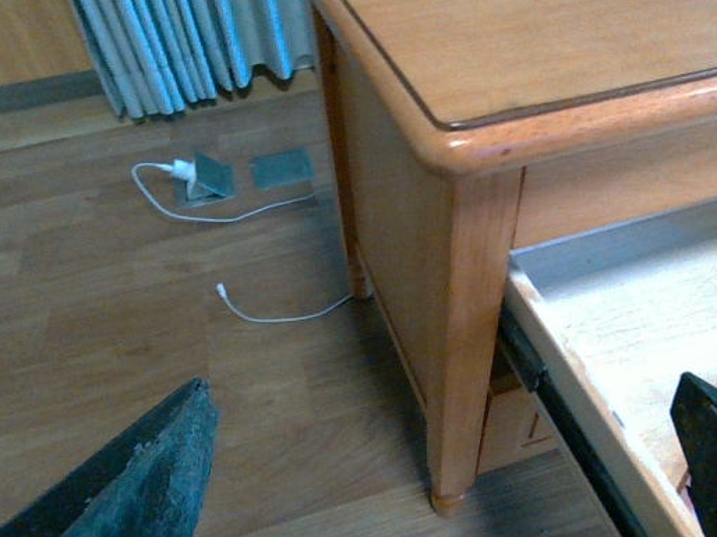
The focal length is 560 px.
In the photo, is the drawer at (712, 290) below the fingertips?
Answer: No.
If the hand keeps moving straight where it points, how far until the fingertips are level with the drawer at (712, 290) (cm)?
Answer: In the pointing direction, the distance still to close between the jaws and the drawer at (712, 290) is 29.7 centimeters.
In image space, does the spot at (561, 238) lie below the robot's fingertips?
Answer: No.
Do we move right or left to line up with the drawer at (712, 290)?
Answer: Relative to my fingers, the drawer at (712, 290) is on my right.
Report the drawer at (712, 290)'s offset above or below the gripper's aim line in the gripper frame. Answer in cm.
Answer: For the arm to point straight at the drawer at (712, 290), its up/down shift in the tool frame is 14.7 centimeters down.
